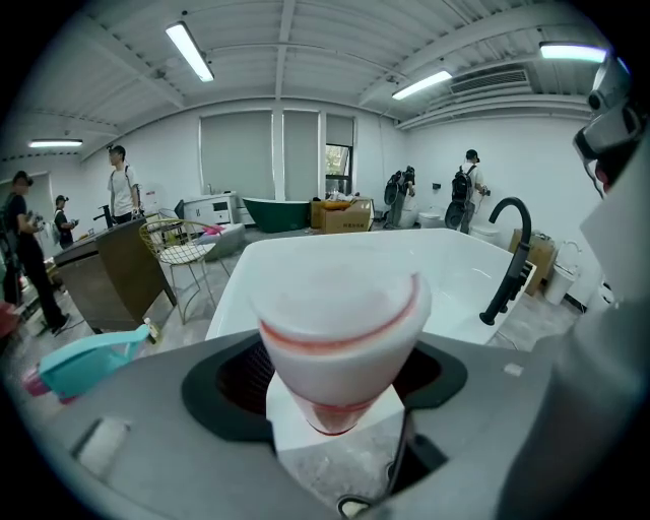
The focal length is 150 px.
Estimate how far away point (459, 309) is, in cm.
80.1
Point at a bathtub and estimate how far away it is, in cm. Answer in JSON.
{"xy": [271, 215], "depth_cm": 236.3}
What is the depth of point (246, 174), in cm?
253.0
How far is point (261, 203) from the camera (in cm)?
220.8
